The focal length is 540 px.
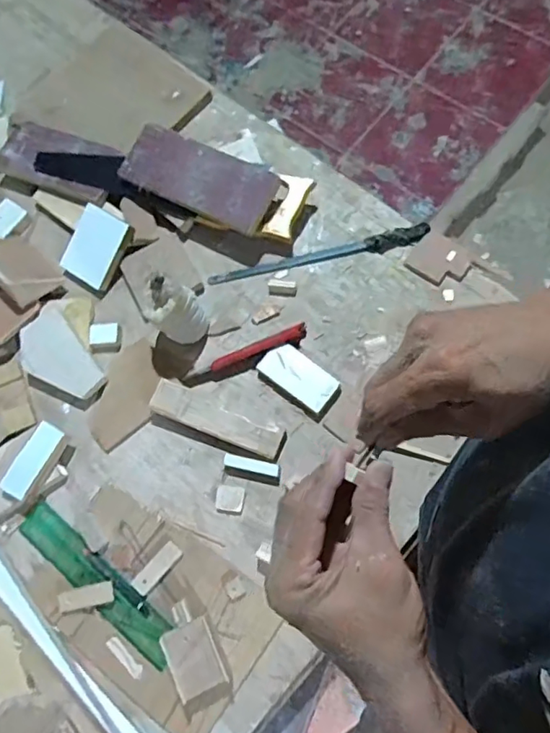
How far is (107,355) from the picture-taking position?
2.459 ft

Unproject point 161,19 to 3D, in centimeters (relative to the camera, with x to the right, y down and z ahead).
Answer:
(-34.4, -105.1, 164.7)

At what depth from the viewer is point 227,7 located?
64.62 inches

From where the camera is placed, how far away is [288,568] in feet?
0.98

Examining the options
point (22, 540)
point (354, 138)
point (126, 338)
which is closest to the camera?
point (22, 540)

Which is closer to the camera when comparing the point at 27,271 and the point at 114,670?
the point at 114,670

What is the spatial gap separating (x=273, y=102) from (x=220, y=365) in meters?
1.11

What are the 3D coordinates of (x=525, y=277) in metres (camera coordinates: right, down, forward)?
(0.683, -0.243, 1.483)

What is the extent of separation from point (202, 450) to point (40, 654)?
291mm

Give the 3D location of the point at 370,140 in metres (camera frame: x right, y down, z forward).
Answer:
(0.252, -0.597, 1.438)

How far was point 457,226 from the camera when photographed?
1.47m

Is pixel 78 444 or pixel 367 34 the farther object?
pixel 367 34

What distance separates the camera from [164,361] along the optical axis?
73.9cm

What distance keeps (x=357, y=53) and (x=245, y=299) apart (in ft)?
3.79

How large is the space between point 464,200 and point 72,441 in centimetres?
119.4

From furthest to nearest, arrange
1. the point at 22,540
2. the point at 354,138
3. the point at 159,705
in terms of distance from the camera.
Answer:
1. the point at 354,138
2. the point at 22,540
3. the point at 159,705

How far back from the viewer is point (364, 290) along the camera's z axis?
747 millimetres

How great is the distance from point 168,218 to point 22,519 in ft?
1.49

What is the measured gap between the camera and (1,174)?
2.802 ft

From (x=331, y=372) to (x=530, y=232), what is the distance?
1.04 m

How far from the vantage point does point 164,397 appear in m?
0.70

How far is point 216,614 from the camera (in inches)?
24.91

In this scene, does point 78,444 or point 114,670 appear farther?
point 78,444
